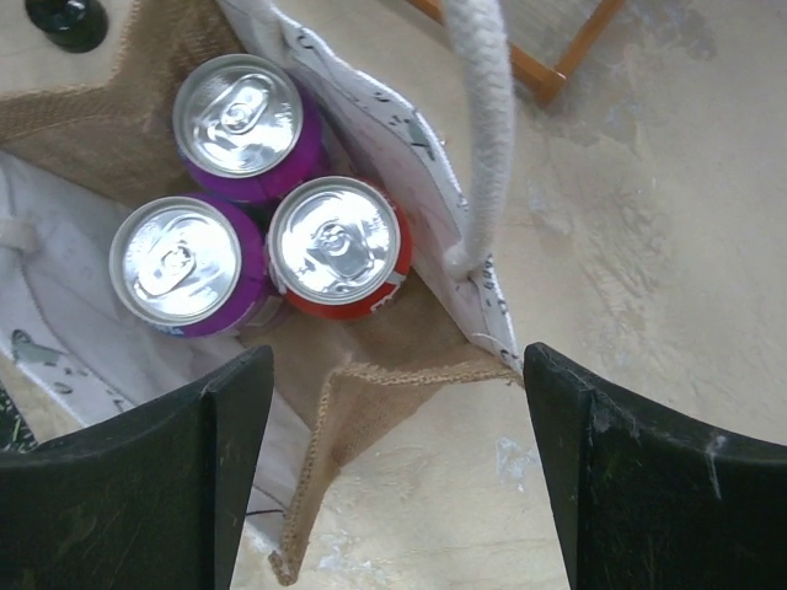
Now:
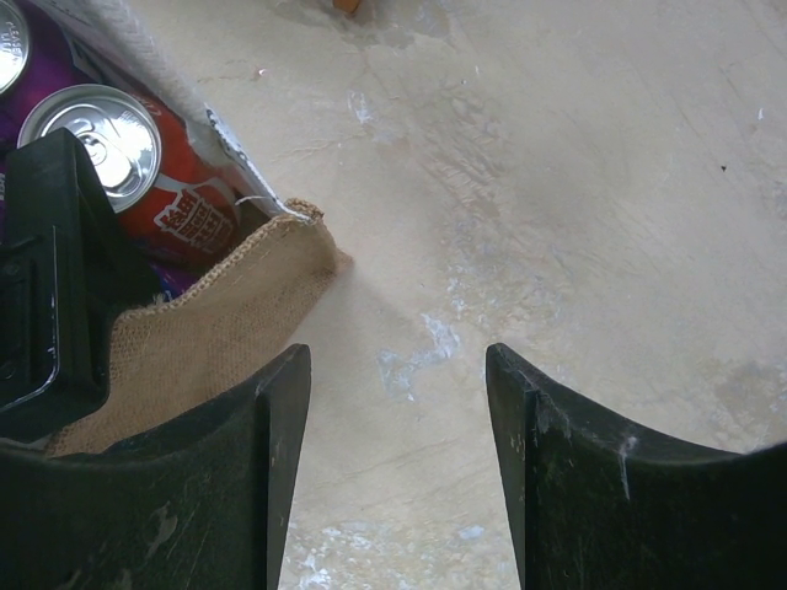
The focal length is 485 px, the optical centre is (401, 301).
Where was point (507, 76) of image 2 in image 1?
[682, 194]
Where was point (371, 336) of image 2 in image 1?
[496, 420]
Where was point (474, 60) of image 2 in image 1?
[652, 172]
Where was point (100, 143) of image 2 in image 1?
[344, 234]
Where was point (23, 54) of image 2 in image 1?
[295, 132]
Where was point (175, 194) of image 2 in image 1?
[394, 286]
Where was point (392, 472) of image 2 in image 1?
[487, 556]
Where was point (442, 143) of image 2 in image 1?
[604, 247]
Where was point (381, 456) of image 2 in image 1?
[480, 538]
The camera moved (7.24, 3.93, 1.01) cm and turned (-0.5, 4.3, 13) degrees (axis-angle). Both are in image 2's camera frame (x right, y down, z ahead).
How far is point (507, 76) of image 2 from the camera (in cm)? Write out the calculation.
In image 1: (682, 194)
Lens distortion: small
With the camera's turn undone = (682, 194) rotated by (0.5, -4.3, -13) degrees = (606, 139)
Shift in x = 606 - 507 = 99 px
Pixels from centre = 606 - 401 = 205 px
Depth = (focal length × move right - pixels from centre × move ahead) / shift = (485 × 7.24 - 205 × 1.01) / 99 = (3511.4 - 207.05) / 99 = 3304.35 / 99 = 33.4 cm
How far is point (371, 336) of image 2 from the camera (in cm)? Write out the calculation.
In image 1: (496, 420)
Lens distortion: small
With the camera's turn undone = (496, 420) rotated by (0.5, -4.3, -13) degrees = (482, 394)
Shift in x = 482 - 371 = 111 px
Pixels from centre = 482 - 401 = 81 px
Depth = (focal length × move right - pixels from centre × move ahead) / shift = (485 × 7.24 - 81 × 1.01) / 111 = (3511.4 - 81.81) / 111 = 3429.59 / 111 = 30.9 cm
